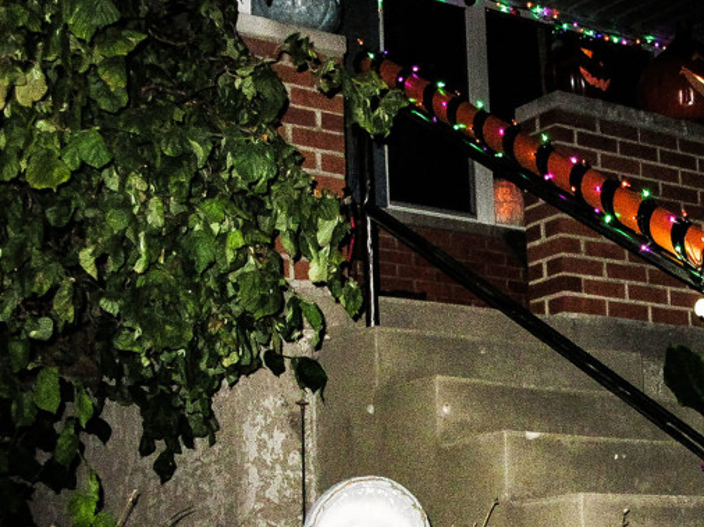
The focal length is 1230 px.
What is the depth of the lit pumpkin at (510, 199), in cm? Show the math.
Edge pixels: (507, 180), (507, 226)
Real span ≈ 26.3 cm
Span in the image = 226 - 180 = 46 px
Distance from the camera = focal length × real span / span in the image = 1230 × 26.3 / 46 = 703.2 cm
